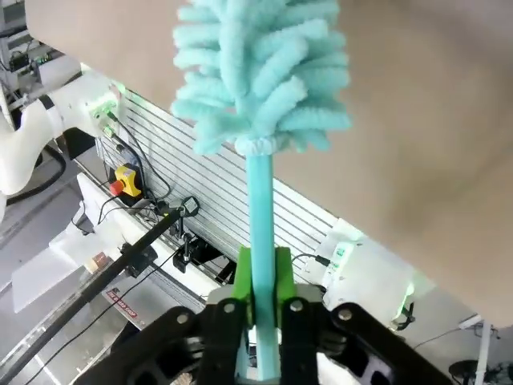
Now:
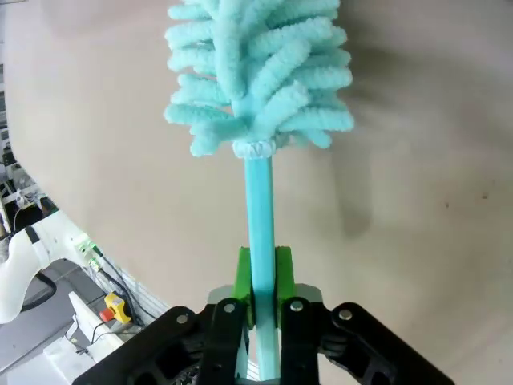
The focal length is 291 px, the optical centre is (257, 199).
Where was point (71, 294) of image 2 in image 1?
[80, 176]
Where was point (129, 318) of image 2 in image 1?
[139, 191]
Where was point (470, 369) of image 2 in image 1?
[501, 178]
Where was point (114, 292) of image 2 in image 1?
[125, 164]
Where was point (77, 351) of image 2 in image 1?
[83, 234]
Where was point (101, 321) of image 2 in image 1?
[109, 197]
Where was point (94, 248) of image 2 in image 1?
[109, 113]
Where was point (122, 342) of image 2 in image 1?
[130, 216]
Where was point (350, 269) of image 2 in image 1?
[389, 41]
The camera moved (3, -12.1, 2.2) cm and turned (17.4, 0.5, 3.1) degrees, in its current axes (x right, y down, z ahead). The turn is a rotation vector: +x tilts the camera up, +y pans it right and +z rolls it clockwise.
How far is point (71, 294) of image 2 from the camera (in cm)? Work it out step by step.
Same point in image 1: (80, 176)
Lens distortion: too large to triangulate
Depth by eye: about 86.7 cm
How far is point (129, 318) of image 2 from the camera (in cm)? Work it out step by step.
Same point in image 1: (139, 191)
Lens distortion: too large to triangulate
Depth by eye: about 78.2 cm
